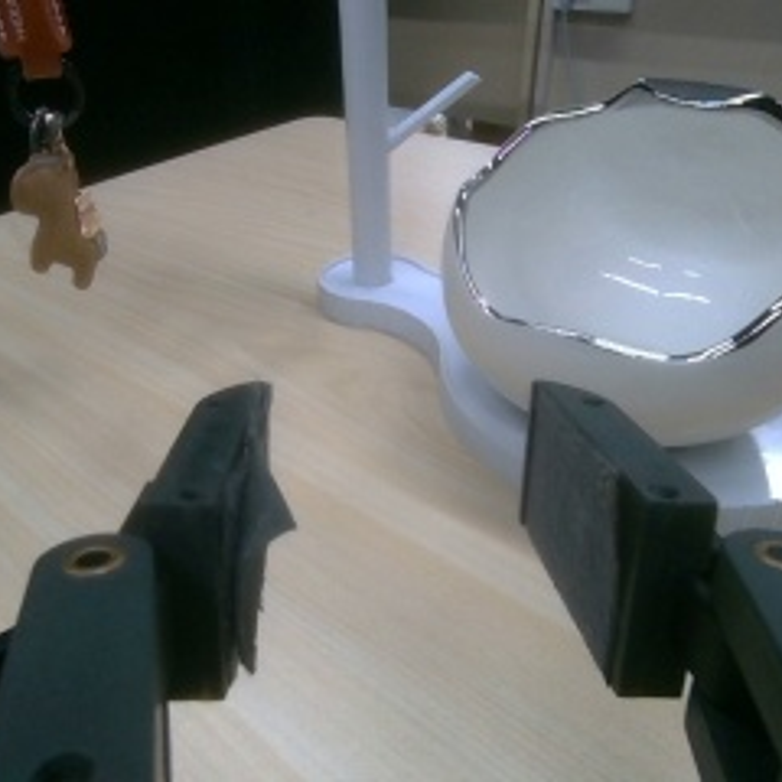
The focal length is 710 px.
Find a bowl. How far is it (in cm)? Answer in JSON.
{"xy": [663, 255], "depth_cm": 27.8}
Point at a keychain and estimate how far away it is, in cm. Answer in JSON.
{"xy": [43, 40], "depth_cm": 24.3}
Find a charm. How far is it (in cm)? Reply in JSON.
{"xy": [43, 187], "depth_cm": 25.7}
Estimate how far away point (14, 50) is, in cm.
24.1
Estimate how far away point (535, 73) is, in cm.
165.8
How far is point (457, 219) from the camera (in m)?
0.239
